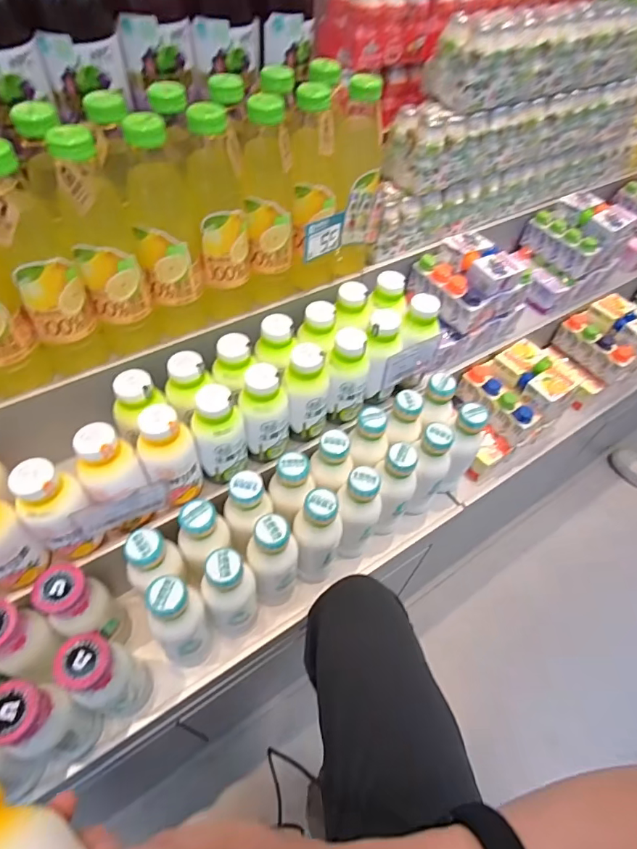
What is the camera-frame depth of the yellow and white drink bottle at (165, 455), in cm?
53.1
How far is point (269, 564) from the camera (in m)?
0.557
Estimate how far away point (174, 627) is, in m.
0.501
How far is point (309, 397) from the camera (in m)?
0.583
